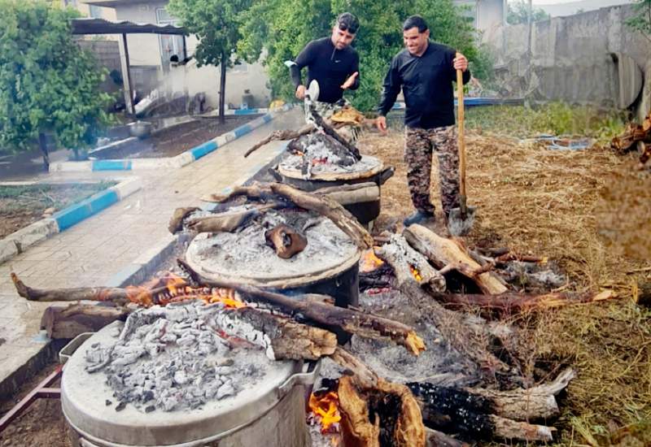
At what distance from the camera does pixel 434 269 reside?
191 inches

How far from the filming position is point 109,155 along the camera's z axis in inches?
521

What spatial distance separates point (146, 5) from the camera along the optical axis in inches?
866

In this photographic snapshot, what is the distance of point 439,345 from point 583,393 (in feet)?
3.37

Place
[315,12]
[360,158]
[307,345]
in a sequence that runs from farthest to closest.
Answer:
[315,12], [360,158], [307,345]

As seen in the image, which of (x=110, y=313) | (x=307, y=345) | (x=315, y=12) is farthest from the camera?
(x=315, y=12)

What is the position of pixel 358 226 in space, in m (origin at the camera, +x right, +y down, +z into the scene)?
(0.23, 0.02, 3.69)

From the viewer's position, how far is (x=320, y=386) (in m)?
3.57

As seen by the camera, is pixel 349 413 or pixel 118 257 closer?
pixel 349 413

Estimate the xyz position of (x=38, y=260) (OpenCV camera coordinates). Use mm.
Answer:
(-3553, 459, 6629)

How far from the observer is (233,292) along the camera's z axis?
10.6 ft

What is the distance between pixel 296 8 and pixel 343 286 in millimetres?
10860

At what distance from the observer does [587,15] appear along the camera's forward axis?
12977 mm

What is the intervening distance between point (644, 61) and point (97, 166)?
11.8m

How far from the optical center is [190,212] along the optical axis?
4.16 meters

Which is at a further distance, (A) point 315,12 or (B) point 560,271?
(A) point 315,12

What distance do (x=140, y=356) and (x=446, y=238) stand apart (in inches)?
138

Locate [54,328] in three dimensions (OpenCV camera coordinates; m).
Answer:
(-2.00, 0.78, 3.96)

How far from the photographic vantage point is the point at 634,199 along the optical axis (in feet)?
23.7

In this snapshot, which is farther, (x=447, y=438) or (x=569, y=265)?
(x=569, y=265)

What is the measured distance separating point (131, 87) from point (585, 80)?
12.7 m

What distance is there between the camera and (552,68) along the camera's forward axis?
12.2 metres

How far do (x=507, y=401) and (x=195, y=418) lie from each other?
200 centimetres
